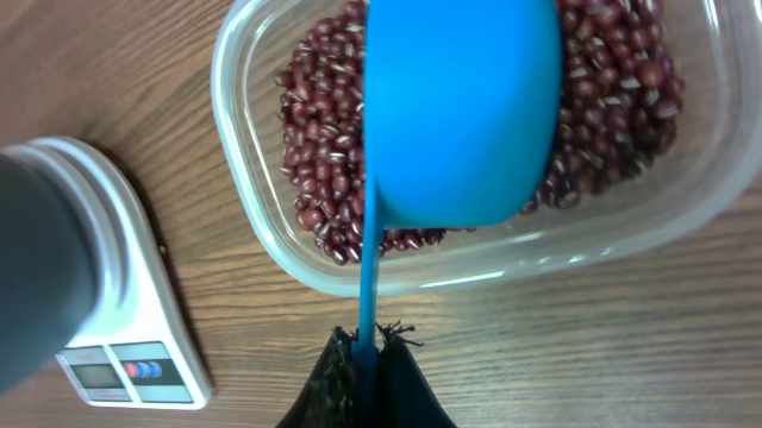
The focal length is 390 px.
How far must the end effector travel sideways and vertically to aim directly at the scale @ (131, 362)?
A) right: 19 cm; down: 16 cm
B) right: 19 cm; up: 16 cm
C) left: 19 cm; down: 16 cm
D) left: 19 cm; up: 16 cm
C) left: 19 cm; down: 16 cm
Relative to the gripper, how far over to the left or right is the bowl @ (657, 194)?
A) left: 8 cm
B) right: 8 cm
B) right: 8 cm
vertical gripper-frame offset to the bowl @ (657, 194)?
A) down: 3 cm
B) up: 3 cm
B) up: 3 cm
